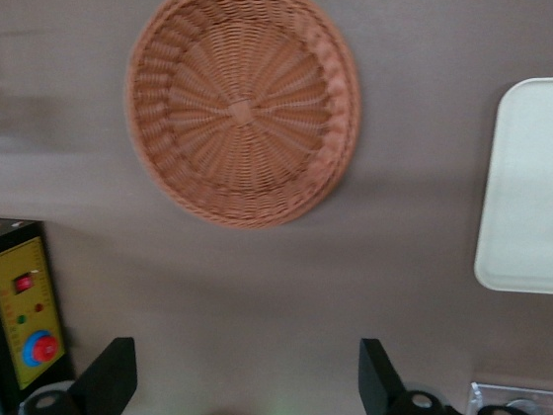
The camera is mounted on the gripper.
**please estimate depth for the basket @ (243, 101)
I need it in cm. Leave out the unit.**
50.2

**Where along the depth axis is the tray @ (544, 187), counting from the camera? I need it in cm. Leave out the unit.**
46.4

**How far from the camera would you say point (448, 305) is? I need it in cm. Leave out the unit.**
53.2

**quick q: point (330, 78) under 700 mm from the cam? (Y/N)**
Y

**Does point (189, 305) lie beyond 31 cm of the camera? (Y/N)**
Y

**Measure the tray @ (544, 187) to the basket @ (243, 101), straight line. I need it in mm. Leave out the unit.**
389

